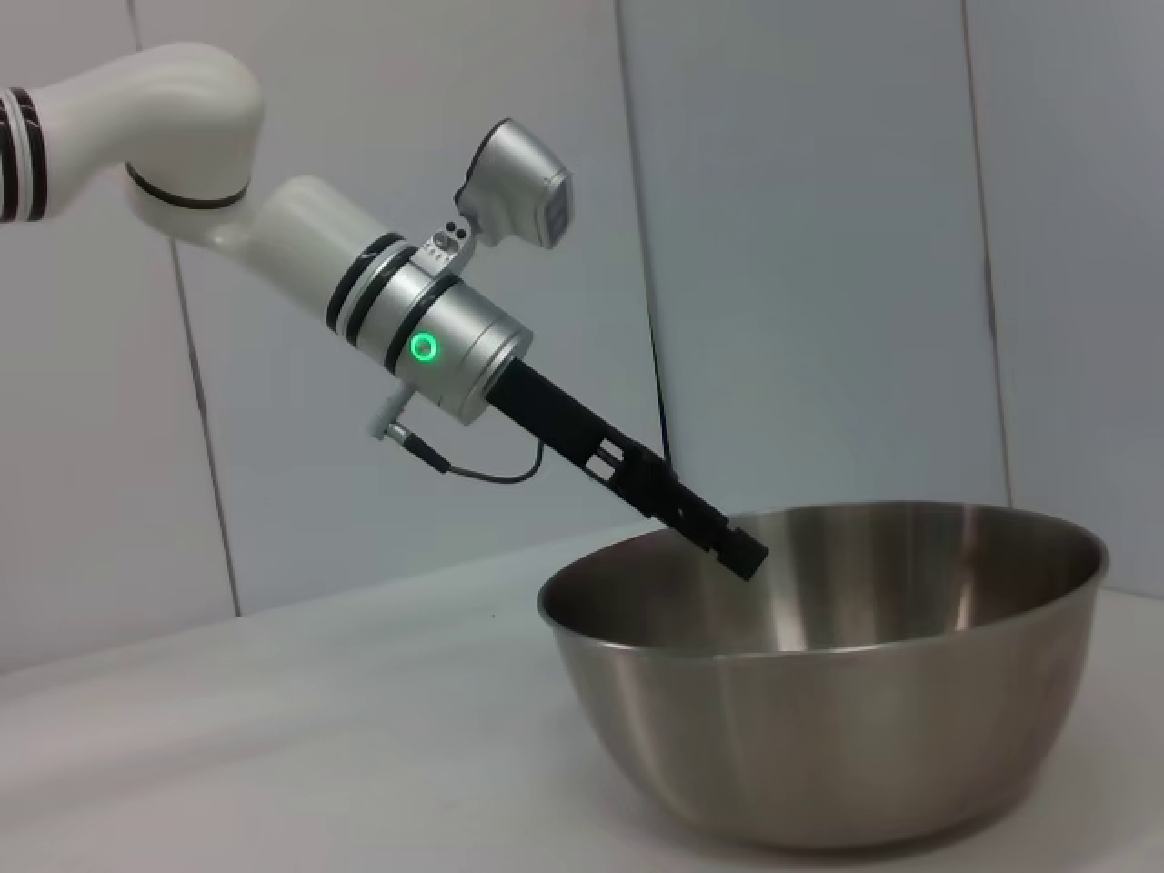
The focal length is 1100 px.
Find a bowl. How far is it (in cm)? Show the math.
Pixel: (857, 728)
Edge pixels: (577, 693), (1085, 661)
Size in pixels = √((1085 − 577)² + (693 − 661)²) = 509 px
Actual size ≈ 18.2 cm
Depth = focal length × actual size / size in pixels = 1100 × 18.2 / 509 = 39.3 cm
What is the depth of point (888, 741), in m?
0.363
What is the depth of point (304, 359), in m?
0.885
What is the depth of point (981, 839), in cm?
39.4
